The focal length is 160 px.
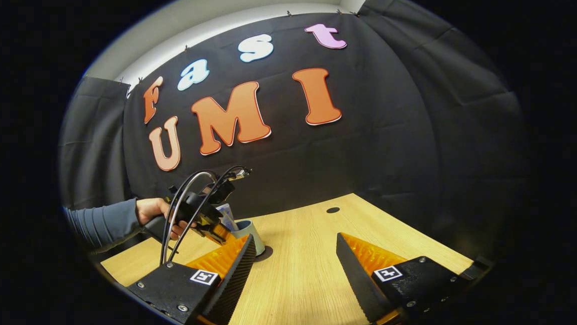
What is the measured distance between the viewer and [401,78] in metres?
0.515

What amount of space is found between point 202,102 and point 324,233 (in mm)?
823

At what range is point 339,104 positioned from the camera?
60.8 centimetres

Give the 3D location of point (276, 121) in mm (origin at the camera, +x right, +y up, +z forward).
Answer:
(-48, 192, 646)

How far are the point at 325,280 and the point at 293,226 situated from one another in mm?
303

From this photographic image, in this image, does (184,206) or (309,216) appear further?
(309,216)

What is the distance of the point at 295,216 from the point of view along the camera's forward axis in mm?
598

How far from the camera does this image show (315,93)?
61.3 cm

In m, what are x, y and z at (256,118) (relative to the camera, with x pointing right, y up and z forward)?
(-0.137, 0.211, 0.651)

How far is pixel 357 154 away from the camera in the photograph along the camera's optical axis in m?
0.630

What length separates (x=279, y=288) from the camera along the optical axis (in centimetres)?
21.1

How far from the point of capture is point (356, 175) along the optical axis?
645 millimetres

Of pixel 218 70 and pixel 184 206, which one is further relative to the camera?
pixel 218 70

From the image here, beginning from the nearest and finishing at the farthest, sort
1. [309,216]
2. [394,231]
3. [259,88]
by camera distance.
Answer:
[394,231]
[309,216]
[259,88]

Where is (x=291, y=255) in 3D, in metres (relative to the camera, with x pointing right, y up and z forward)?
(0.005, -0.256, 0.331)

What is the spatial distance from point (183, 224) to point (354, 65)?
89.7 centimetres

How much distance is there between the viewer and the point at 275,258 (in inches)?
12.86

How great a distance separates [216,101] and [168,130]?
0.363m

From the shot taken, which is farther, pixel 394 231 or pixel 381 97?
pixel 381 97

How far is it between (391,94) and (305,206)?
2.300ft

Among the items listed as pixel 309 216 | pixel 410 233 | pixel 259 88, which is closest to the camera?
pixel 410 233

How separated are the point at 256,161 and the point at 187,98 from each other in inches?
22.65

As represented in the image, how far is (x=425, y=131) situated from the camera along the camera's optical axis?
0.523 m
